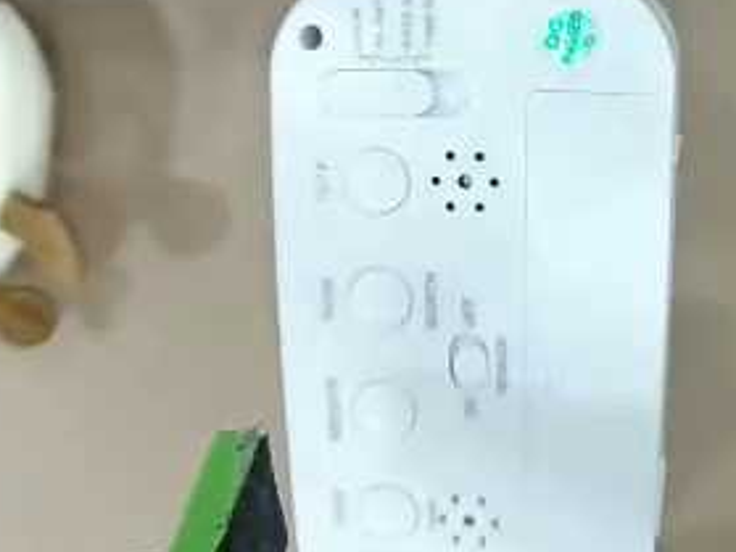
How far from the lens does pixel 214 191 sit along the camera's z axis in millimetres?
226

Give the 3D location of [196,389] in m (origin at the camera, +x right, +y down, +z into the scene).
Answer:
(-0.044, 0.029, 0.242)

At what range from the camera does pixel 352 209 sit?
167 mm

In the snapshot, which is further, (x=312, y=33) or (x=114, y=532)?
(x=114, y=532)

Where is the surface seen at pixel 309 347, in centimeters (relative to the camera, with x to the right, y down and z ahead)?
(-1.1, 1.3, 17.6)

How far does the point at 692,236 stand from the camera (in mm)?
196

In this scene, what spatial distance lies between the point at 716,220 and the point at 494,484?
0.245ft

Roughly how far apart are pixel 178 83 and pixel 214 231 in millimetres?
36

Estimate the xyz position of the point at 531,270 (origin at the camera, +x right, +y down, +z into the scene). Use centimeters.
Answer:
(2.7, -0.1, 16.0)

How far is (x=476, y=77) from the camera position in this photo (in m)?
0.155

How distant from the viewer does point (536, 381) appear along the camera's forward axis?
0.164 meters

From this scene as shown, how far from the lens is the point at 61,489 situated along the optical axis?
0.266 metres

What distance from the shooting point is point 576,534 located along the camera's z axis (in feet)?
0.558

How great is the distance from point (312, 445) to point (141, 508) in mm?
100

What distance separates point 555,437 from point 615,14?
74 mm

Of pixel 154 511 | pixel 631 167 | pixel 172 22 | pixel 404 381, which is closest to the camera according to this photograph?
pixel 631 167

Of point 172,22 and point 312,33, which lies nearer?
point 312,33

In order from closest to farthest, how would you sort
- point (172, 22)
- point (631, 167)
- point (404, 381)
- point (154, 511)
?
point (631, 167) → point (404, 381) → point (172, 22) → point (154, 511)

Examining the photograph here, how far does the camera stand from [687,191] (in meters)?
0.194

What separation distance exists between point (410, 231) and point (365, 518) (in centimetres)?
5.8

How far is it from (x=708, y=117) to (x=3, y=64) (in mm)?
155

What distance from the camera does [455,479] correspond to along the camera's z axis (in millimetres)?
174

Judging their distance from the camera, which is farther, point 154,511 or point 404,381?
point 154,511
